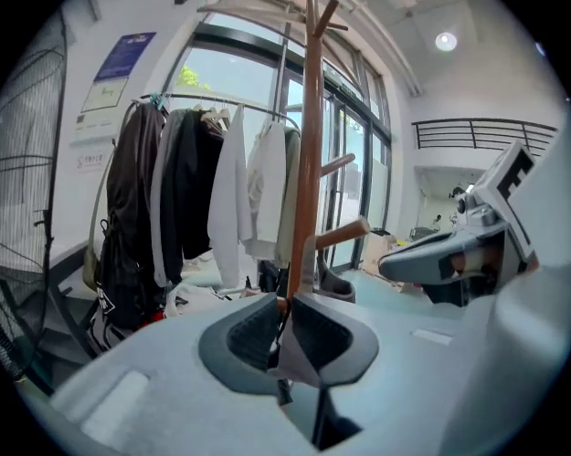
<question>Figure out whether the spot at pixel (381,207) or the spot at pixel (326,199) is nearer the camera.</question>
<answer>the spot at pixel (326,199)</answer>
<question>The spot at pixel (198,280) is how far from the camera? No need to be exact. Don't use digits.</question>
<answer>four feet</answer>
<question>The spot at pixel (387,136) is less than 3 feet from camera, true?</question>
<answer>no</answer>
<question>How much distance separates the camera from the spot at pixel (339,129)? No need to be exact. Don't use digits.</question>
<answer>five feet</answer>
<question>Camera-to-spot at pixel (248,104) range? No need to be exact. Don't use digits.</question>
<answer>two feet</answer>
